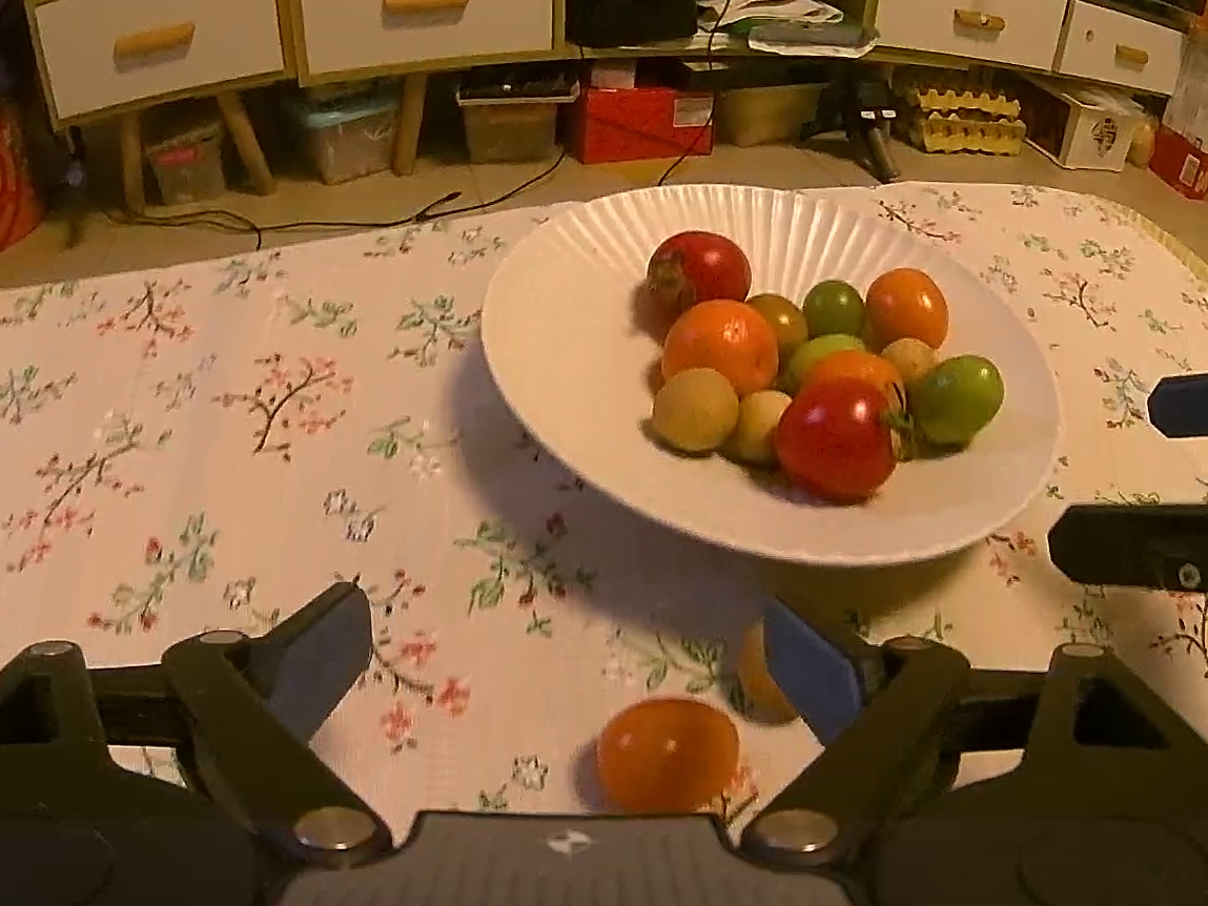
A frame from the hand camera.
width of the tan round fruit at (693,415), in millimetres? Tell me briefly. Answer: Around 27 millimeters across.
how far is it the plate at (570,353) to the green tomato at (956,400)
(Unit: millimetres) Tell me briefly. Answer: The distance is about 132 millimeters.
